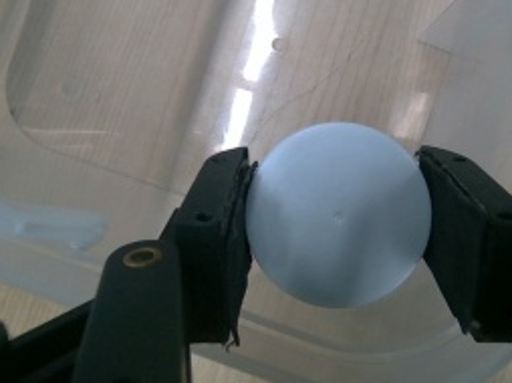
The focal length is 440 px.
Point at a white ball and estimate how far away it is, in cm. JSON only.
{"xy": [337, 200], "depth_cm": 8.9}
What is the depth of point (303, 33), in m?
0.18
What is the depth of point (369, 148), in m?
0.09
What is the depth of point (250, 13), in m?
0.18
